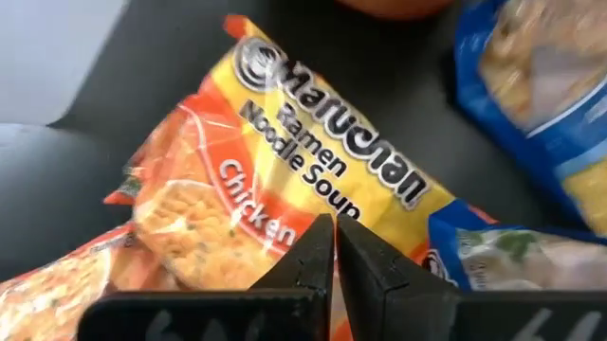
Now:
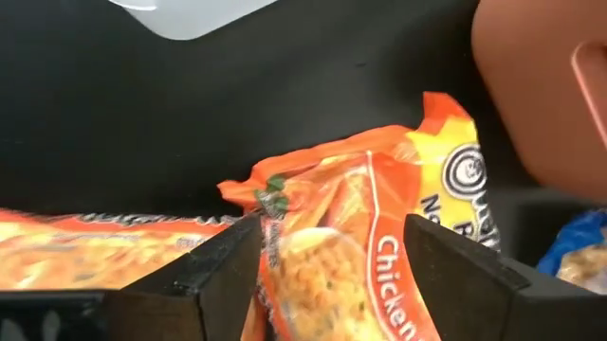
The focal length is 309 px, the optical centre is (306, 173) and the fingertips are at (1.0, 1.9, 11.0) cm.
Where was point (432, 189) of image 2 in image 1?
[241, 98]
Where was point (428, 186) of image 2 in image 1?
[234, 97]
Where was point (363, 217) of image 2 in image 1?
[193, 157]
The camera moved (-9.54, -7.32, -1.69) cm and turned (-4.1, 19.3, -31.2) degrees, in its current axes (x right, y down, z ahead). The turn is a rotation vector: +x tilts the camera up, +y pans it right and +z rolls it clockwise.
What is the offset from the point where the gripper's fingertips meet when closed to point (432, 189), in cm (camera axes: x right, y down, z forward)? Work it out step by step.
In image 1: (241, 98)
Lens distortion: small
Corrected for the turn = (241, 98) rotated by (4.1, -19.3, 31.2) degrees = (187, 9)
Shift in x = 187 − 432 = -245 px
Pixels from centre = 187 − 306 = -119 px
Depth = (focal length × move right − pixels from centre × move ahead) ÷ shift = (309 × (-9.54) − (-119) × (-1.69)) ÷ (-245) = (-2947.86 − 201.11) ÷ (-245) = -3148.97 ÷ (-245) = 12.9 cm
Right of the camera = (x − centre x) × depth ÷ focal length = (432 − 306) × 12.9 ÷ 309 = 5.3 cm
Down from the camera = (y − centre y) × depth ÷ focal length = (189 − 173) × 12.9 ÷ 309 = 0.7 cm
Offset = (right, down, depth) − fingertips = (5.3, 0.7, 12.9) − (1.0, 1.9, 11.0) = (4.3, -1.2, 1.9) cm
Between the fingers? no
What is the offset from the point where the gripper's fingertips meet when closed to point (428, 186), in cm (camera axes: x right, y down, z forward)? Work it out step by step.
In image 1: (234, 97)
Lens distortion: small
Corrected for the turn = (234, 97) rotated by (4.1, -19.3, 31.2) degrees = (180, 2)
Shift in x = 180 − 428 = -248 px
Pixels from centre = 180 − 306 = -126 px
Depth = (focal length × move right − pixels from centre × move ahead) ÷ shift = (309 × (-9.54) − (-126) × (-1.69)) ÷ (-248) = (-2947.86 − 212.94) ÷ (-248) = -3160.8 ÷ (-248) = 12.7 cm
Right of the camera = (x − centre x) × depth ÷ focal length = (428 − 306) × 12.7 ÷ 309 = 5.0 cm
Down from the camera = (y − centre y) × depth ÷ focal length = (186 − 173) × 12.7 ÷ 309 = 0.5 cm
Offset = (right, down, depth) − fingertips = (5.0, 0.5, 12.7) − (1.0, 1.9, 11.0) = (4.0, -1.4, 1.7) cm
Between the fingers? no
